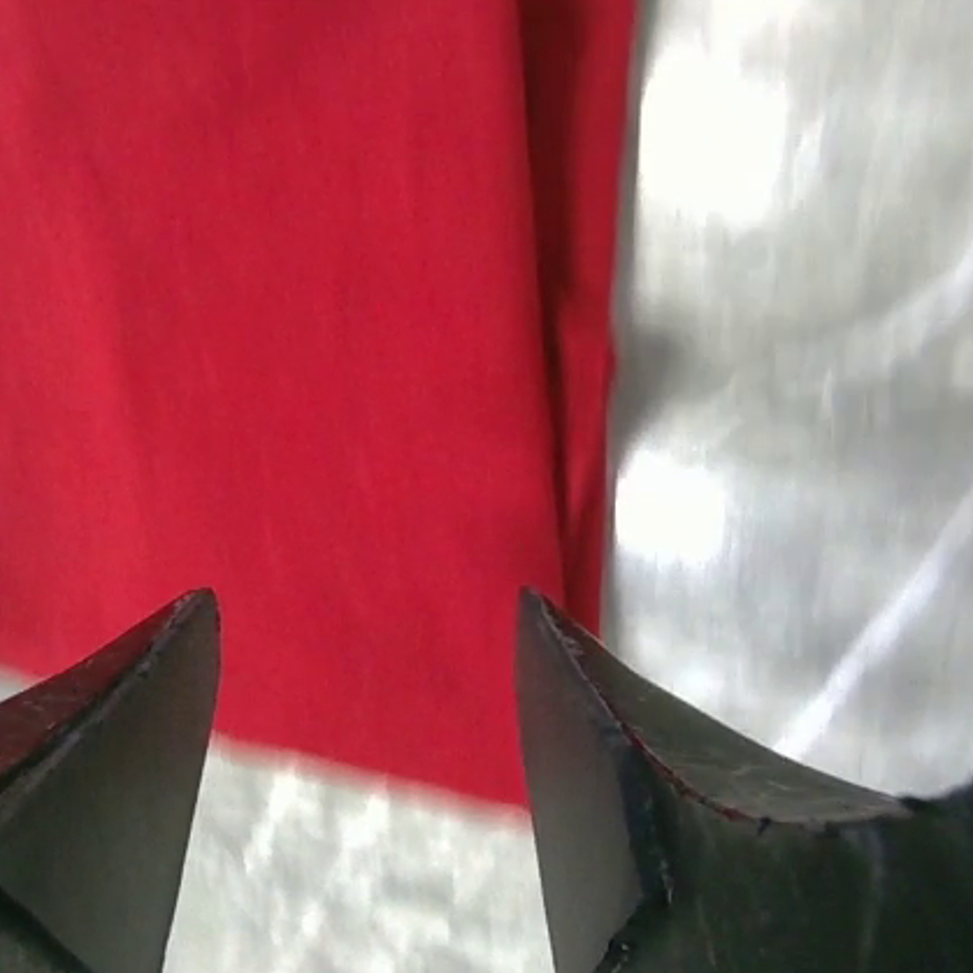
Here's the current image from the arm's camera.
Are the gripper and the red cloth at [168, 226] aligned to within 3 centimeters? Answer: No.
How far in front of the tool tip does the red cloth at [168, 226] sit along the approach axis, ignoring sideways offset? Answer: 10.8 centimeters.
